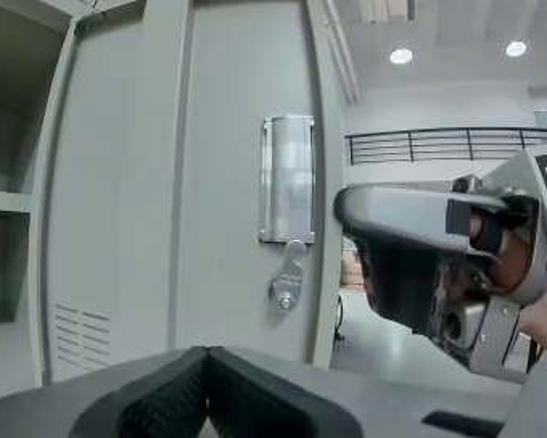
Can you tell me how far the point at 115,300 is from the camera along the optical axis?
0.513ft

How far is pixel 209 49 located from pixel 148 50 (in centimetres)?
5.4

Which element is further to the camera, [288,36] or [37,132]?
[37,132]

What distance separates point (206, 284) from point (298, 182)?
94 millimetres

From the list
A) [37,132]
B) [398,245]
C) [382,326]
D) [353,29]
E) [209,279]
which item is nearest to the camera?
[398,245]

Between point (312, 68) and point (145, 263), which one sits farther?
point (312, 68)

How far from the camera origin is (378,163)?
5.79 metres

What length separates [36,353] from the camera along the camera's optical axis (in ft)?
0.45

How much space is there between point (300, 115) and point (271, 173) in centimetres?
4.8

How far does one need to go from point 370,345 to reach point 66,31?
8.027 feet

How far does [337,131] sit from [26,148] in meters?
0.45

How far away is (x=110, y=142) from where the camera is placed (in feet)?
0.55

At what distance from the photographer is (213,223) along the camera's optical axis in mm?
166

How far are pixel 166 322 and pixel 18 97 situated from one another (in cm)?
54.3

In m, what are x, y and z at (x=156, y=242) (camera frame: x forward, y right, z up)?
(0.155, -0.080, -0.016)

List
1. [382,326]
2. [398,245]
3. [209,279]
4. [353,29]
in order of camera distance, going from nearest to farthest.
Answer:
[398,245]
[209,279]
[382,326]
[353,29]

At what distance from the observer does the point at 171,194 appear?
0.16 metres

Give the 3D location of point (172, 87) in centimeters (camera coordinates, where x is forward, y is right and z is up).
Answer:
(16.5, -7.2, 10.4)

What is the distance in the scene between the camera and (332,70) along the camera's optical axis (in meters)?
0.17

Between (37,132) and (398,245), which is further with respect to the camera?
(37,132)

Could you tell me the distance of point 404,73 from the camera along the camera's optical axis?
545.9 cm

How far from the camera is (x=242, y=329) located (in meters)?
0.16

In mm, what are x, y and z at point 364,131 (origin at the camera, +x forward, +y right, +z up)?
(5935, 2267, 2108)
